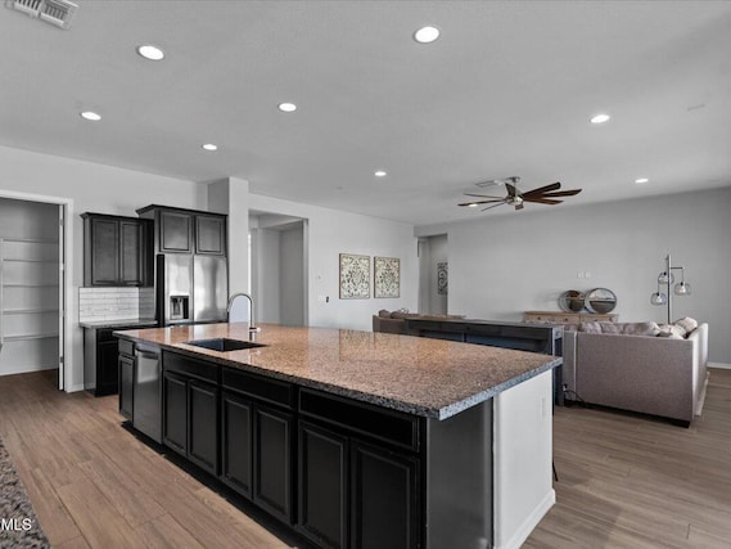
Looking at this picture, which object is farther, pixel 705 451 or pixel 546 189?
pixel 546 189

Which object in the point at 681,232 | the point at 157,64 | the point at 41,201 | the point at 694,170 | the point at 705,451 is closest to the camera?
the point at 157,64

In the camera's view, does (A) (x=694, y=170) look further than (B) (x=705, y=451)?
Yes

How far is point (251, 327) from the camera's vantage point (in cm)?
344

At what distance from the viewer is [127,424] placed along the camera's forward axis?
371 centimetres

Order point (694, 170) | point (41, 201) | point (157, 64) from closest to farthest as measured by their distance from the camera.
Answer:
1. point (157, 64)
2. point (41, 201)
3. point (694, 170)

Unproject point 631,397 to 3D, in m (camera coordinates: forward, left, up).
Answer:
(4.17, -2.55, -1.19)

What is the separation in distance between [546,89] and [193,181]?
4724mm

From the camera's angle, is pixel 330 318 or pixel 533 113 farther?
pixel 330 318

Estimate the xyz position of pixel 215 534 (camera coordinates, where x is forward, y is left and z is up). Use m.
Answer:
(2.15, 0.78, -1.34)

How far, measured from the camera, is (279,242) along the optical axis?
9.42 m

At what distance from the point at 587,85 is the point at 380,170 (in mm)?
2723

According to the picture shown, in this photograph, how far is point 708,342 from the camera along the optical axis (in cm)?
675

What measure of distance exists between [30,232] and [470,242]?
810cm

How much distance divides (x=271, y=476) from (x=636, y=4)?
10.2 ft

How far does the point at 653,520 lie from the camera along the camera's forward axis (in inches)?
93.5

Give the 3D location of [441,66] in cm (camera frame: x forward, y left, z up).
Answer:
(289, -51, 141)

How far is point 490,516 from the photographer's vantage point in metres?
1.96

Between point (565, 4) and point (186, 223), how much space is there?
455 centimetres

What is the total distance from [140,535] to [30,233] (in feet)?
18.3

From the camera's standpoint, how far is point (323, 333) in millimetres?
3434

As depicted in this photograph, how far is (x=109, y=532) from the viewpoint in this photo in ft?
7.04

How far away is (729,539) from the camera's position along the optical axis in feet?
7.25
